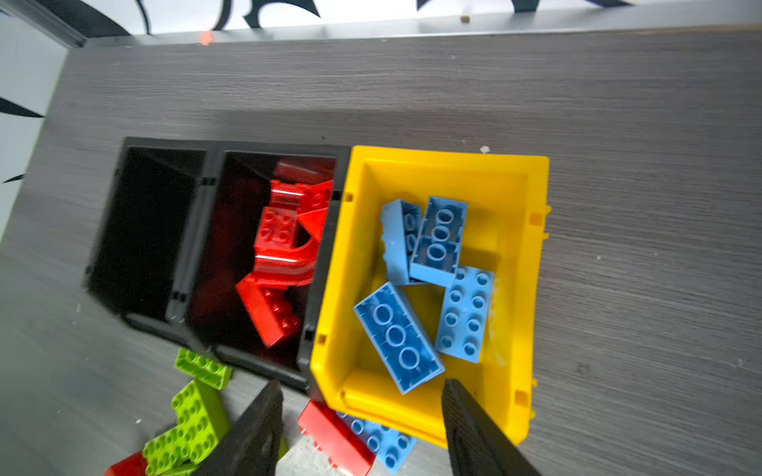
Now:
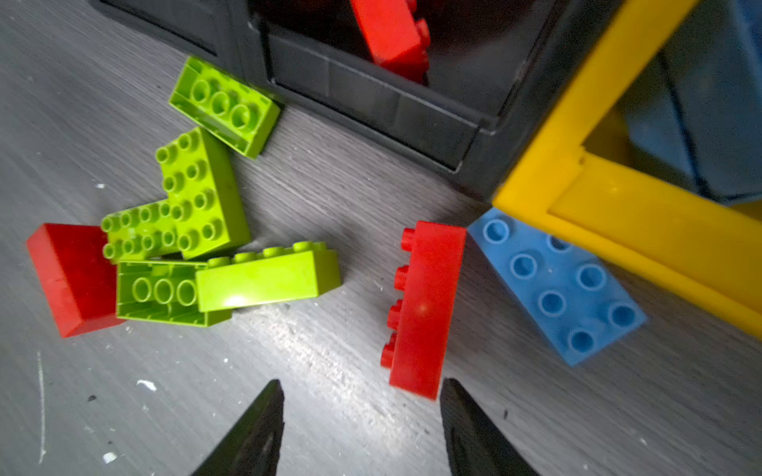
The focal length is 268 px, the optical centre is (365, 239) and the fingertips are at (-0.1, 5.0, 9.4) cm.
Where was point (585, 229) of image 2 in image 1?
[362, 413]
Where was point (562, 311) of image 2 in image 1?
[375, 449]
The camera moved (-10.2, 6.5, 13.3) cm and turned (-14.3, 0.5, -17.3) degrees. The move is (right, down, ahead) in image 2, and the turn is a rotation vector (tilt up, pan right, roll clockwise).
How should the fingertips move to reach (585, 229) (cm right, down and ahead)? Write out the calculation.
Match in image 1: (362, 413)
Lens distortion: small
With the camera's turn undone = (362, 413) rotated by (14.3, -0.5, 17.3) degrees = (324, 323)
Disparity in x = 324 - 585 = -261 px
Pixels from centre = 324 - 365 = -41 px
Depth = (focal length × move right - pixels from centre × move ahead) / disparity = (268 × (-10.2) - (-41) × 13.3) / (-261) = (-2733.6 - (-545.3)) / (-261) = -2188.3 / (-261) = 8.4 cm
Right of the camera = (x - centre x) × depth / focal length = (585 - 365) × 8.4 / 268 = 6.9 cm
Down from the camera = (y - centre y) × depth / focal length = (229 - 239) × 8.4 / 268 = -0.3 cm
Offset = (right, down, depth) - fingertips = (6.9, -0.3, 8.4) - (-0.1, 5.0, 9.4) = (7.0, -5.3, -1.0) cm
Would the fingertips close on that exact spot? no
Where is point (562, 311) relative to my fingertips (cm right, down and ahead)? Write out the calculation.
Match in image 1: (375, 449)
Lens distortion: small
With the camera's turn undone = (375, 449) rotated by (14.3, -0.5, 17.3) degrees = (326, 352)
Disparity in x = 326 - 562 = -236 px
Pixels from centre = 326 - 365 = -39 px
Depth = (focal length × move right - pixels from centre × move ahead) / disparity = (268 × (-10.2) - (-39) × 13.3) / (-236) = (-2733.6 - (-518.7)) / (-236) = -2214.9 / (-236) = 9.4 cm
Right of the camera = (x - centre x) × depth / focal length = (562 - 365) × 9.4 / 268 = 6.9 cm
Down from the camera = (y - centre y) × depth / focal length = (311 - 239) × 9.4 / 268 = 2.5 cm
Offset = (right, down, depth) - fingertips = (6.9, 2.5, 9.4) - (-0.1, 5.0, 9.4) = (7.0, -2.5, 0.0) cm
Would the fingertips close on that exact spot? no
